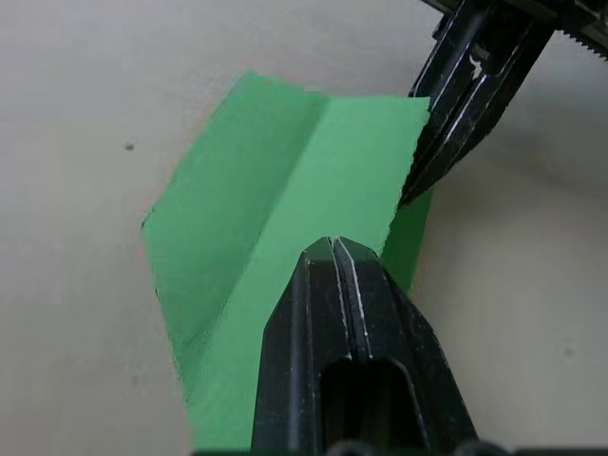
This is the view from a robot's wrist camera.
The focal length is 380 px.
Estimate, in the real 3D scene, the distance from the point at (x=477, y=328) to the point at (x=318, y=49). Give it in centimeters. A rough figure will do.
Approximately 15 cm.

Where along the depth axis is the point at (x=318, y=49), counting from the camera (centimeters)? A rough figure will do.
Approximately 19 cm.

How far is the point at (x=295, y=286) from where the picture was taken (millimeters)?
Approximately 73 mm.

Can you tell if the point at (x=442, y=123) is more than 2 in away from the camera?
Yep.

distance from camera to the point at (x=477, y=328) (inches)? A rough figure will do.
Approximately 5 in.

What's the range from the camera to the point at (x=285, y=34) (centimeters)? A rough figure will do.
Approximately 19 cm.

